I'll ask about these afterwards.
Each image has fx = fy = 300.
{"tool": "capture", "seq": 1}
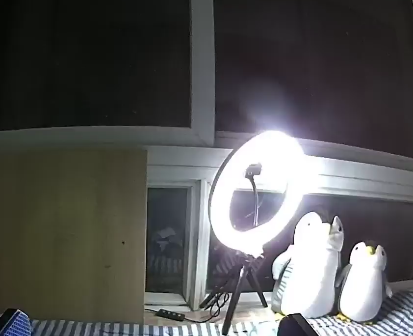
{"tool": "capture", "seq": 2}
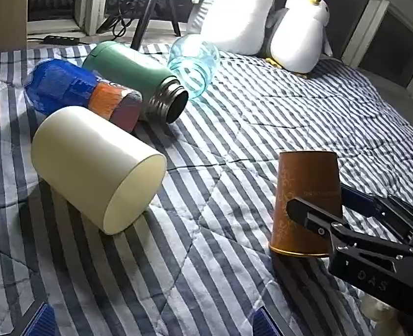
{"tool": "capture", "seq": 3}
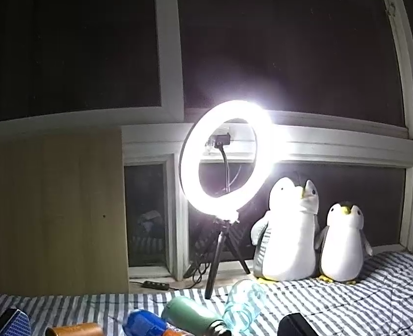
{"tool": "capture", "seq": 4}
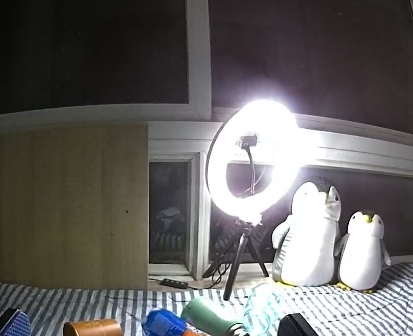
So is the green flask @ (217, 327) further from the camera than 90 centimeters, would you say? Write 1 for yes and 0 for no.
0
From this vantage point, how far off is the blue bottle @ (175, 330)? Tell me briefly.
The depth is 43.8 centimeters.
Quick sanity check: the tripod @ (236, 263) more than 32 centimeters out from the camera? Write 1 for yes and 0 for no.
1
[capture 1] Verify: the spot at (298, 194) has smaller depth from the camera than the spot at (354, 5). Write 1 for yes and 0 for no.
1
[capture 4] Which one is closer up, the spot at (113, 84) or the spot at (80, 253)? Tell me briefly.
The spot at (80, 253) is nearer the lens.
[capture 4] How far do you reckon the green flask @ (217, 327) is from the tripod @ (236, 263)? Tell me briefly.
About 27.5 centimeters apart.
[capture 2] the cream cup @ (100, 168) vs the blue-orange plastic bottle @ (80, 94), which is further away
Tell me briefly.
I think the blue-orange plastic bottle.
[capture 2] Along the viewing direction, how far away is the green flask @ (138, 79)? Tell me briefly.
33.1 centimeters.
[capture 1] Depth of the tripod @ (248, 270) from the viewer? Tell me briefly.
Around 73.2 centimeters.
